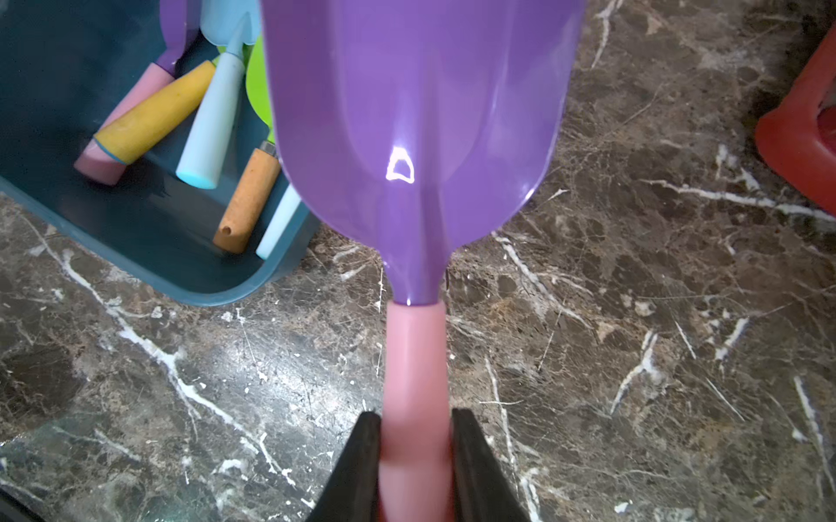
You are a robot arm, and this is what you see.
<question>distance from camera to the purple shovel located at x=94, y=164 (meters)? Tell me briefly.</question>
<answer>0.226 metres from the camera.</answer>
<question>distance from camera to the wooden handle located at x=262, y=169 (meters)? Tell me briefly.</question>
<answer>0.232 metres from the camera.</answer>
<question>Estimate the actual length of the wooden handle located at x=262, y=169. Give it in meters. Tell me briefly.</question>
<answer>Looks like 0.078 metres.</answer>
